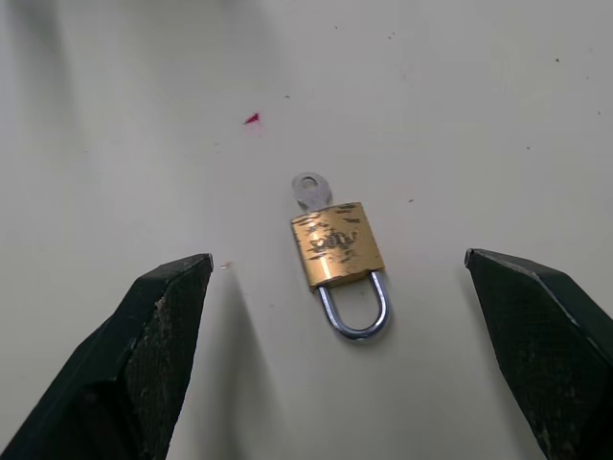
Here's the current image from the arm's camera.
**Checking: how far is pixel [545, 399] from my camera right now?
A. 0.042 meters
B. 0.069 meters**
B.

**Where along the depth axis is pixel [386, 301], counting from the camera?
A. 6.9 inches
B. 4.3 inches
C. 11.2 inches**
B.

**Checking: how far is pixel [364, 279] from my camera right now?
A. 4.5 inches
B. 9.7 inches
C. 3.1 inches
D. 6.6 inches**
A.

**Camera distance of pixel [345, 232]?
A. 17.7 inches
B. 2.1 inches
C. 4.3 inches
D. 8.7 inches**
C.

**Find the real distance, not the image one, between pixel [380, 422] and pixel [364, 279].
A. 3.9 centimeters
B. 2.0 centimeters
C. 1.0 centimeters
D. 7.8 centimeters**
A.

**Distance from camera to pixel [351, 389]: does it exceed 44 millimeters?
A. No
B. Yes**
B.

